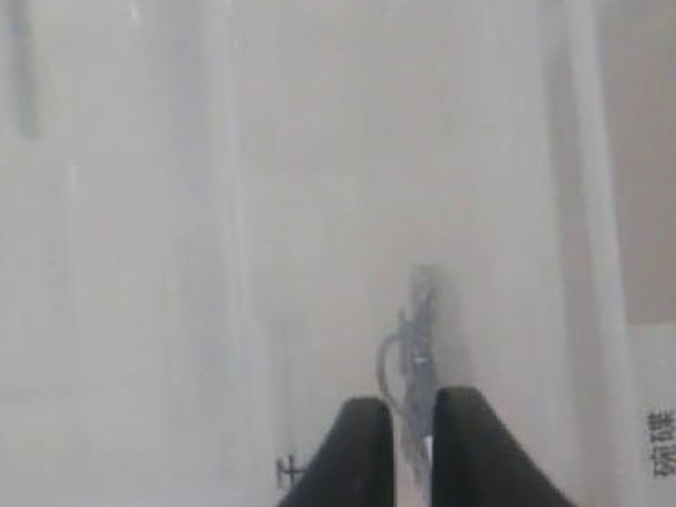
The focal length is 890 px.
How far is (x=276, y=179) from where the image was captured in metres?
0.198

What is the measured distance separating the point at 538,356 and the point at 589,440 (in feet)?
0.073

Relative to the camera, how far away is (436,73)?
20.4 cm

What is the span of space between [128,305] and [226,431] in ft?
0.112

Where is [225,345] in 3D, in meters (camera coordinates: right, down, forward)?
(-0.024, 0.020, 0.195)

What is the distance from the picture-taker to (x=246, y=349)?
0.196m

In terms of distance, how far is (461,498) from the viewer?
0.305ft

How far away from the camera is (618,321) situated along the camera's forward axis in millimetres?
203

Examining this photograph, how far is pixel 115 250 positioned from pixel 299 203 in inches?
1.58

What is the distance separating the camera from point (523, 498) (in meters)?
0.089

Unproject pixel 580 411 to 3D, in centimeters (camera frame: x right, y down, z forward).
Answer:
(5.5, 3.6, 20.1)

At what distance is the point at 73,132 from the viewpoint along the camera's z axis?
193mm

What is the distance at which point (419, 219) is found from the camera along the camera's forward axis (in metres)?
0.200

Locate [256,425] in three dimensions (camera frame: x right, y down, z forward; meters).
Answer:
(-0.018, 0.037, 0.195)

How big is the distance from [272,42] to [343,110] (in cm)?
2.1

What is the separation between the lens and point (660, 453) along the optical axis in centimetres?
20.2

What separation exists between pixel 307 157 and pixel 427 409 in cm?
6.2

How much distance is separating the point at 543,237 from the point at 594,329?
0.024 meters
